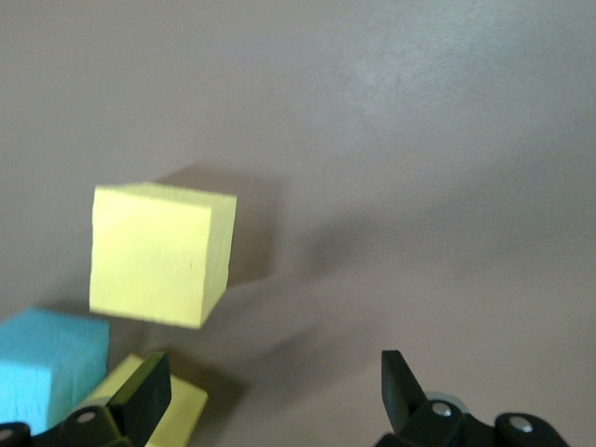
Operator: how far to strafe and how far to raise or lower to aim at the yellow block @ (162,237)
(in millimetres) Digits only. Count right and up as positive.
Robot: (-59, 51)
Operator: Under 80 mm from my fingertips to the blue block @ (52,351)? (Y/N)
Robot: N
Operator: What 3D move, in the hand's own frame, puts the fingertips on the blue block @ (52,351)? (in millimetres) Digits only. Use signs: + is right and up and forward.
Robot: (-135, -21, 47)
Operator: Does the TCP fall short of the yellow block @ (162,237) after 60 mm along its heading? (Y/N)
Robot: N
